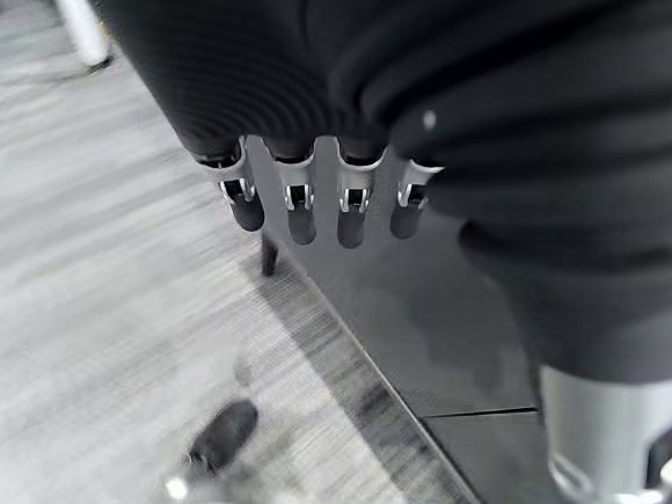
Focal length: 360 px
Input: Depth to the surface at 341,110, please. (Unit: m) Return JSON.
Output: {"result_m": 0.075}
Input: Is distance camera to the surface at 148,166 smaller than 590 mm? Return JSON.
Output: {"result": false}
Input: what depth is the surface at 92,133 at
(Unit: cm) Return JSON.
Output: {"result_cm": 103.9}
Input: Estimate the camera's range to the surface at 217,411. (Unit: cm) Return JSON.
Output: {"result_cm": 65.3}
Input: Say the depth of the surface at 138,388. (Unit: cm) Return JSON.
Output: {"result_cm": 65.9}
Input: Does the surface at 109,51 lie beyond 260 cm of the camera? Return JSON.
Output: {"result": false}
